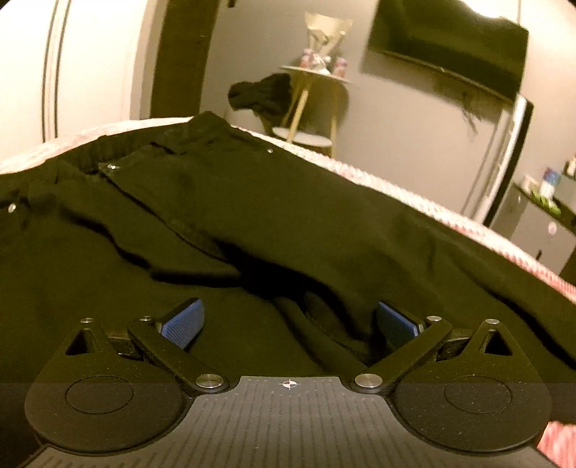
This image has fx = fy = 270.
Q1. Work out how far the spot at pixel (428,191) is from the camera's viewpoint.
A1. roughly 151.1 centimeters

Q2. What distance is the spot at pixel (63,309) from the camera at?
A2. roughly 10.5 centimeters

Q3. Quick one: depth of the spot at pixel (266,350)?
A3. roughly 12.6 centimeters

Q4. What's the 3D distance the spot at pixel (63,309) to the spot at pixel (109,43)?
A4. roughly 139.5 centimeters

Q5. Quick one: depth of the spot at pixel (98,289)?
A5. roughly 12.7 centimeters

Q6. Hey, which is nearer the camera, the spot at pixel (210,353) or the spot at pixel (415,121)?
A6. the spot at pixel (210,353)

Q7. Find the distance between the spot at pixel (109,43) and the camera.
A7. roughly 80.6 centimeters

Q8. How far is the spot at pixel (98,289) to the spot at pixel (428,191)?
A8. roughly 172.7 centimeters

